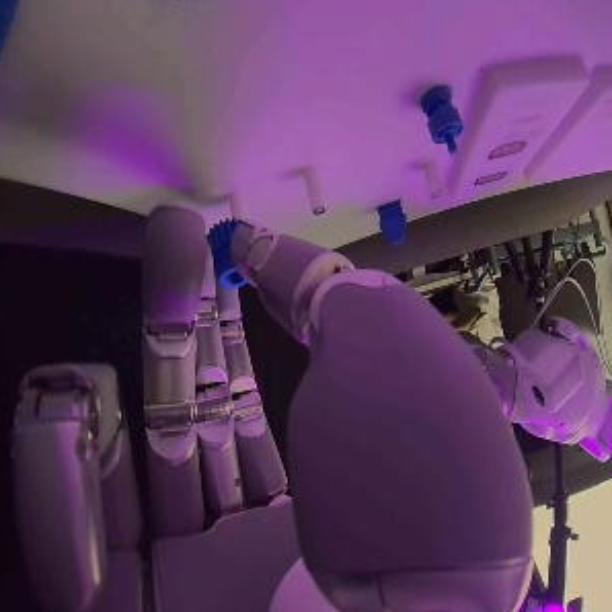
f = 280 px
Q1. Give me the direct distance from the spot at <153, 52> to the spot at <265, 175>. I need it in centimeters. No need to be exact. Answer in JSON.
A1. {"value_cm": 8}

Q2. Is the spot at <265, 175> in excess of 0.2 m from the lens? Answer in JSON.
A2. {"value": false}

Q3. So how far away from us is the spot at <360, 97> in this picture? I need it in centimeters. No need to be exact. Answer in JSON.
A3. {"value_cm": 10}

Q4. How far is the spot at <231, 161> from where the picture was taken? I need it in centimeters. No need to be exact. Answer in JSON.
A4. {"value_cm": 11}

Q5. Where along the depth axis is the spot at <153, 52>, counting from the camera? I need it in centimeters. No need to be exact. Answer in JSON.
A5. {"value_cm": 6}

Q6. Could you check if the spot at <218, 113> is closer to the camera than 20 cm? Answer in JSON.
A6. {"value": true}

